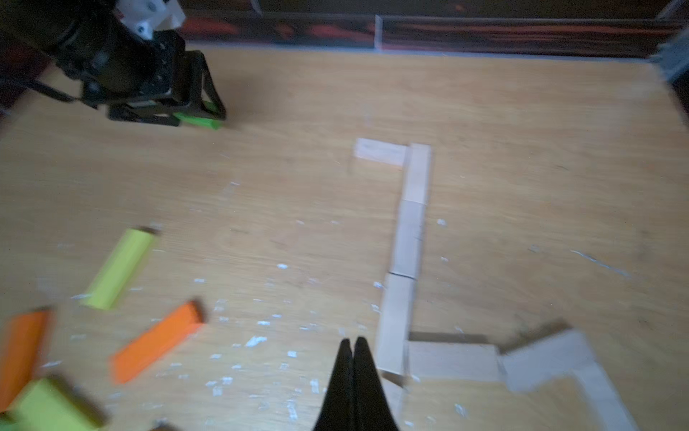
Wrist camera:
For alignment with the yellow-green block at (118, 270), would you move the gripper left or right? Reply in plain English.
To line up with the yellow-green block at (118, 270), the gripper must shift left.
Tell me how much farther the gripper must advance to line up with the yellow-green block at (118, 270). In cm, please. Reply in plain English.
Along the tool axis, the yellow-green block at (118, 270) sits beyond the tool tip by 17.3 centimetres.
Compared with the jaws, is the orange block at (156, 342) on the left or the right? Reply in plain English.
From the hand's current position, the orange block at (156, 342) is to the left.
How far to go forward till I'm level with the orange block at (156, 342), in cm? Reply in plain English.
Along the tool axis, the orange block at (156, 342) sits beyond the tool tip by 10.9 centimetres.
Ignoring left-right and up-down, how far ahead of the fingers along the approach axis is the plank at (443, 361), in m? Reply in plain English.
Depth-wise, along the approach, the plank at (443, 361) lies in front of the fingers by 0.094 metres.
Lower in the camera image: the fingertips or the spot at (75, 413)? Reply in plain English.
The spot at (75, 413) is lower in the camera image.
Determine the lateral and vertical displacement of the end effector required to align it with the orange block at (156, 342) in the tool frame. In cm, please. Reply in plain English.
In the gripper frame, pointing the fingers straight at the orange block at (156, 342) calls for a shift of 20.7 centimetres to the left and 14.2 centimetres down.
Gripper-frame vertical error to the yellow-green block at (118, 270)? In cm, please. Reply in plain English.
For the arm to point straight at the yellow-green block at (118, 270), its up/down shift in gripper coordinates is 10.4 centimetres down.
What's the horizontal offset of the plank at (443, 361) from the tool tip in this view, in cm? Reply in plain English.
The TCP must translate sideways to align with the plank at (443, 361), by 9.5 centimetres to the right.
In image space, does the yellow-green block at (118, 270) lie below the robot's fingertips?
No.
